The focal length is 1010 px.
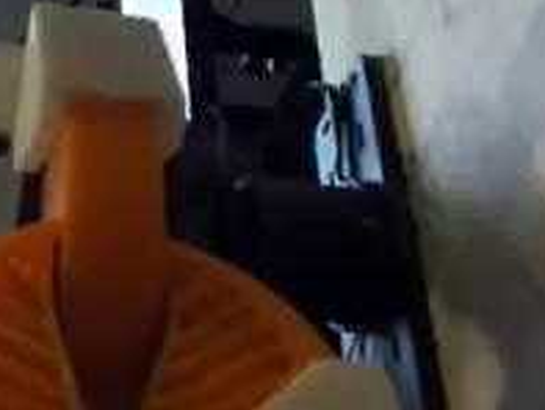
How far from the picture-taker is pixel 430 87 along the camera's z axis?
0.458 m

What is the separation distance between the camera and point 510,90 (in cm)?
39.2

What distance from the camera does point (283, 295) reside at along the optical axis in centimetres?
44.3

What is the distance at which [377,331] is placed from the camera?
1.508 ft

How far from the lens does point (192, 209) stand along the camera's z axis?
0.353 metres

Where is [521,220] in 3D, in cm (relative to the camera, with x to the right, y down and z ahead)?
(8.4, 0.5, 37.5)

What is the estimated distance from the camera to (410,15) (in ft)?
1.588

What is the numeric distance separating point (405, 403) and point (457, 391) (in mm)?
27

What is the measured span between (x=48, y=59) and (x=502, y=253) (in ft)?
0.696

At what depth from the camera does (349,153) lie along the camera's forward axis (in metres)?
0.513

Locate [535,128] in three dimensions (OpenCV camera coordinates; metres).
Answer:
(0.089, -0.027, 0.373)

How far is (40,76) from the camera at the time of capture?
224 millimetres

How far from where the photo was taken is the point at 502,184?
390 mm

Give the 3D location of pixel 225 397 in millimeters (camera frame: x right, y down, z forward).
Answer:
(-7, 28, 149)
